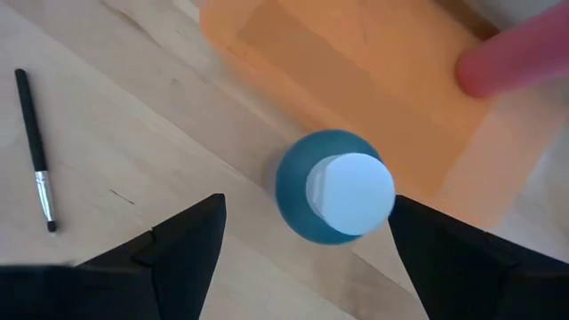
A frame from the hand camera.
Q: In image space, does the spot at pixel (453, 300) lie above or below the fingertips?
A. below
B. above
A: A. below
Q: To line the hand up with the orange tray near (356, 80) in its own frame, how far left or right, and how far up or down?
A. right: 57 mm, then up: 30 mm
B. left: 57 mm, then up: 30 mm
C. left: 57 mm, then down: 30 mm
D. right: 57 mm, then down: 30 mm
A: A. right: 57 mm, then up: 30 mm
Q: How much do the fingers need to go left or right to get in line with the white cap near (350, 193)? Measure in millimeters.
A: Right: 11 mm
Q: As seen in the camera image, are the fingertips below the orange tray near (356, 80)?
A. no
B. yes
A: B. yes
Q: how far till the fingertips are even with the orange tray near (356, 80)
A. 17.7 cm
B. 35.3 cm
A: A. 17.7 cm
